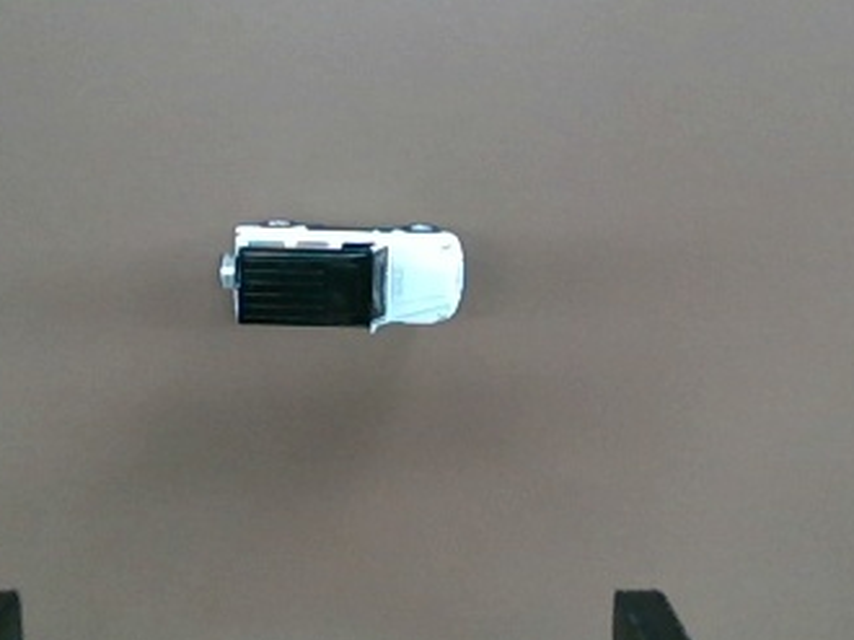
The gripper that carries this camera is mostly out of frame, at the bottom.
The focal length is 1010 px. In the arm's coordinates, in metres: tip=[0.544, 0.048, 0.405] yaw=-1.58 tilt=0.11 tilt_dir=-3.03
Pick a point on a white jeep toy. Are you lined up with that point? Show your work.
White jeep toy: at (342, 278)
Where the gripper would land: (355, 195)
Offset right in the image ≈ -0.007 m
Offset up in the image ≈ -0.035 m
Image right, in the arm's axes = (cos(yaw), sin(yaw)) = (cos(-1.58), sin(-1.58)) = (-0.009, -1.000)
Image up, in the arm's axes = (-sin(yaw), cos(yaw)) = (1.000, -0.009)
Move = offset right × image right + offset up × image up = -0.007 × (-0.009, -1.000) + (-0.035) × (1.000, -0.009) = (-0.035, 0.007) m
New position = tip + move = (0.544, 0.048) + (-0.035, 0.007) = (0.509, 0.055) m
Length of the move = √((-0.035)² + 0.007²) = 0.036 m
Lined up (within 0.02 m)? 0.036 ≥ 0.02, so no
